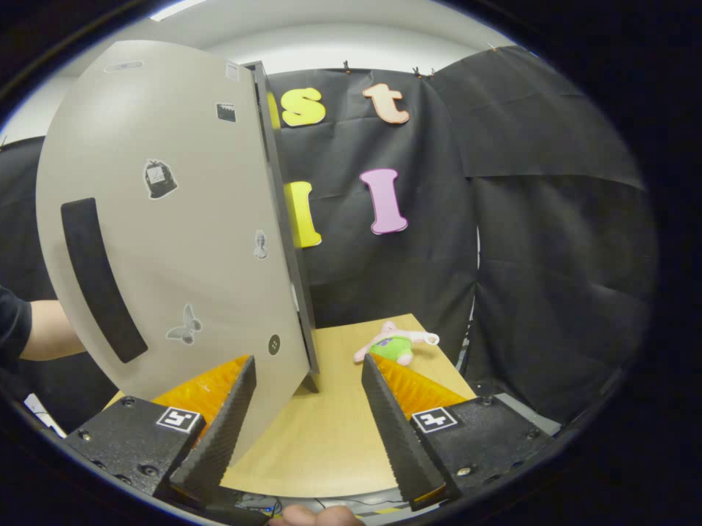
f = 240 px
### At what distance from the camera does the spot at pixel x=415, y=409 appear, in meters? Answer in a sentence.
From where the picture was taken, the spot at pixel x=415, y=409 is about 0.09 meters away.

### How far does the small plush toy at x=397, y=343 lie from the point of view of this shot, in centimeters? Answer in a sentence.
Looking through the camera, the small plush toy at x=397, y=343 is about 55 centimeters away.

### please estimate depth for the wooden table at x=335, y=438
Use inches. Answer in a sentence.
In this image, the depth of the wooden table at x=335, y=438 is roughly 14 inches.

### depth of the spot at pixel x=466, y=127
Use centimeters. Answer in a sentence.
The spot at pixel x=466, y=127 appears at a camera distance of 76 centimeters.

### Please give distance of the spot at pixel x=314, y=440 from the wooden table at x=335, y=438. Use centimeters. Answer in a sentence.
The real-world distance between the spot at pixel x=314, y=440 and the wooden table at x=335, y=438 is approximately 4 centimeters.

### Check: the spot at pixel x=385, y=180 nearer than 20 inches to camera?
No.

